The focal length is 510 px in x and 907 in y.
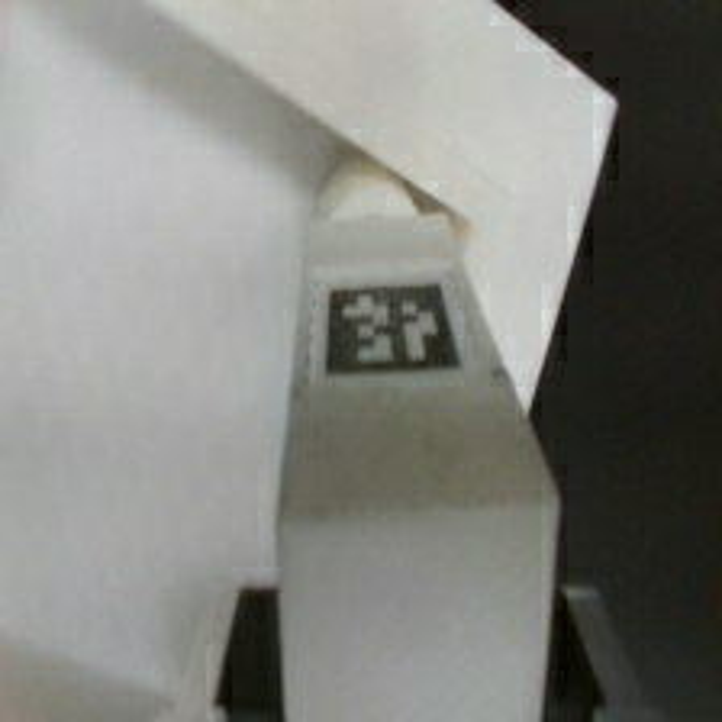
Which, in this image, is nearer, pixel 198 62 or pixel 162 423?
pixel 198 62

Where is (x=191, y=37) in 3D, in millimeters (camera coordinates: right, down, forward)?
(-46, -47, 135)

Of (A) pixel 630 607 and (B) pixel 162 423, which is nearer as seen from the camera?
(B) pixel 162 423

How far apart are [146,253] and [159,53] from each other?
0.032 metres

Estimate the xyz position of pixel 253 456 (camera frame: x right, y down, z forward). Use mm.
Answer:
(-36, 18, 163)

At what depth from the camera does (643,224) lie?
0.160 metres

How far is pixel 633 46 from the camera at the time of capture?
148 mm

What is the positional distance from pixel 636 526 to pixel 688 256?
0.057 meters

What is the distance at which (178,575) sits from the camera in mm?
170

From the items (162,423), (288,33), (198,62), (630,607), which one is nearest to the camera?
(288,33)

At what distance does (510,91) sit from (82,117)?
0.367 ft

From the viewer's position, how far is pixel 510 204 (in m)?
0.126

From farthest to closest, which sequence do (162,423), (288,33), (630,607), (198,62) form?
(630,607) → (162,423) → (198,62) → (288,33)

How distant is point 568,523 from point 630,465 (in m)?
0.024

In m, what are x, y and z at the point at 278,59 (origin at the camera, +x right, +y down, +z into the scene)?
(-0.019, -0.037, 0.113)

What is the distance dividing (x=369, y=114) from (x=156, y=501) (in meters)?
0.100

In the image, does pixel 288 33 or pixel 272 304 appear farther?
pixel 272 304

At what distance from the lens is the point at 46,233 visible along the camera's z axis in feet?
0.470

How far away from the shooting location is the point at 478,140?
0.398ft

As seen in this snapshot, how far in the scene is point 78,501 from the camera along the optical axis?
0.162m

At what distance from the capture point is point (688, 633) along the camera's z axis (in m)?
0.198

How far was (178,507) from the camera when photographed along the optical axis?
0.541ft

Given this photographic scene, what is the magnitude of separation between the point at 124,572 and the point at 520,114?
145 mm
